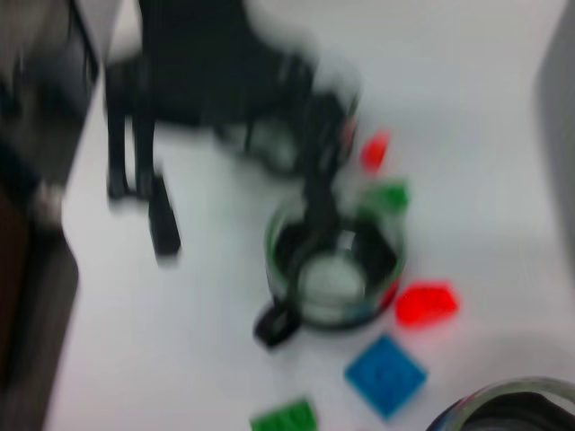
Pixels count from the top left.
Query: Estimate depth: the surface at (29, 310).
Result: Around 114.5 centimetres.
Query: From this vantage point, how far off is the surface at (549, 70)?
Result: Around 36.5 centimetres.
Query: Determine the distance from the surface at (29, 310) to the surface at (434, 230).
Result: Around 104.1 centimetres.
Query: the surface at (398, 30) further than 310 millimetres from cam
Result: Yes.
